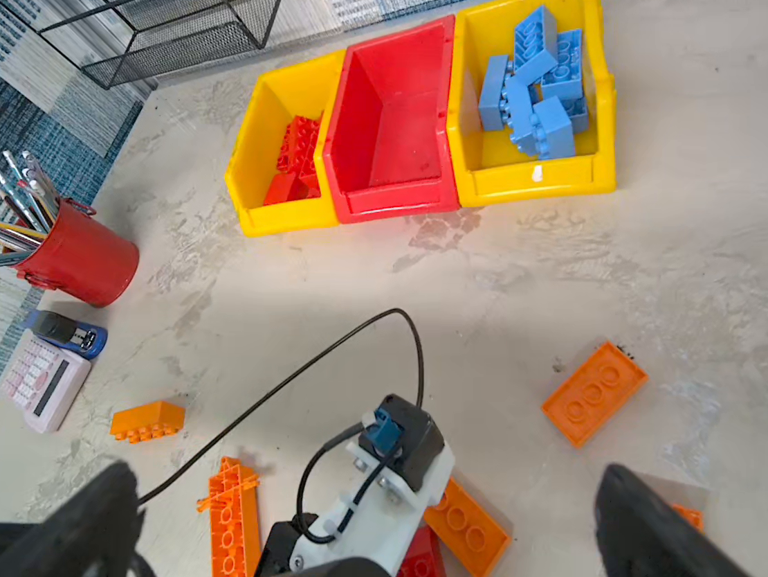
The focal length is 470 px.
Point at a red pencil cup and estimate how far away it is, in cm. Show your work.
Pixel: (86, 262)
Endpoints: (44, 239), (123, 290)
Size in pixels = sqrt((123 - 44)^2 + (290 - 239)^2) = 94 px
Physical size ≈ 10.9 cm
Distance from the camera = focal length * physical size / size in pixels = 470 * 10.9 / 94 = 54.5 cm
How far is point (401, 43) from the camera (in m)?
0.484
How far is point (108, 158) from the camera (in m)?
0.861
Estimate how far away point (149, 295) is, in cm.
58.7
